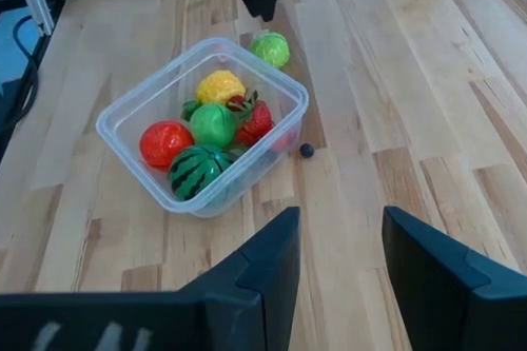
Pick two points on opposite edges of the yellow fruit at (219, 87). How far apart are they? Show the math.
Physical span ≈ 5.6 cm
Edges: (197, 87), (245, 87)
Apparent span = 245 - 197 = 48 px
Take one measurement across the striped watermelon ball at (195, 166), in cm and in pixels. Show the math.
Physical span ≈ 5.8 cm
Edges: (171, 187), (218, 148)
Apparent span = √((218 - 171)² + (187 - 148)²) = 61 px
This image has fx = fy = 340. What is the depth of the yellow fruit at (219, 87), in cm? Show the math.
Depth = focal length × physical span / apparent span = 340 × 5.6 / 48 = 39.7 cm
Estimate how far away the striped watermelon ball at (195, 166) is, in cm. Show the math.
Depth = focal length × physical span / apparent span = 340 × 5.8 / 61 = 32.3 cm
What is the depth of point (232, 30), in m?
0.528
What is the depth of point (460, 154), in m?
0.361
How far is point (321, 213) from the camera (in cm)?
34.3
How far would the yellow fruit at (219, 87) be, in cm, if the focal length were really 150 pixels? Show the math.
Depth = focal length × physical span / apparent span = 150 × 5.6 / 48 = 17.5 cm
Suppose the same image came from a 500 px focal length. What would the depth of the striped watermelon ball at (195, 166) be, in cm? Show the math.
Depth = focal length × physical span / apparent span = 500 × 5.8 / 61 = 47.5 cm
